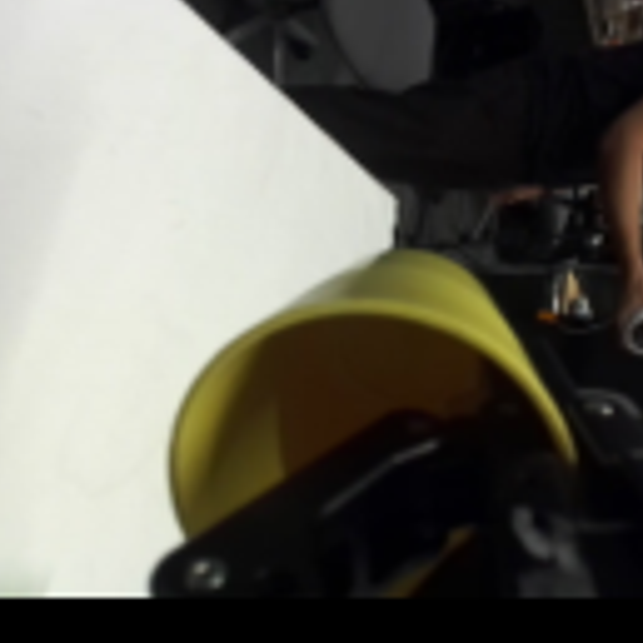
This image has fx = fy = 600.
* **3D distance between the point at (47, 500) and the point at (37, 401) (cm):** 6
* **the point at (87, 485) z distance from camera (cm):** 39
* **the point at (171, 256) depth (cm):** 43
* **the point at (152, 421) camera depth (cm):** 43
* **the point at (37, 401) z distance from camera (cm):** 36
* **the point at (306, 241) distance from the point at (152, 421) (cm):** 22
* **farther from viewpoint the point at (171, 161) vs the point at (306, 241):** point at (306, 241)
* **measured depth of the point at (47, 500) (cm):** 37
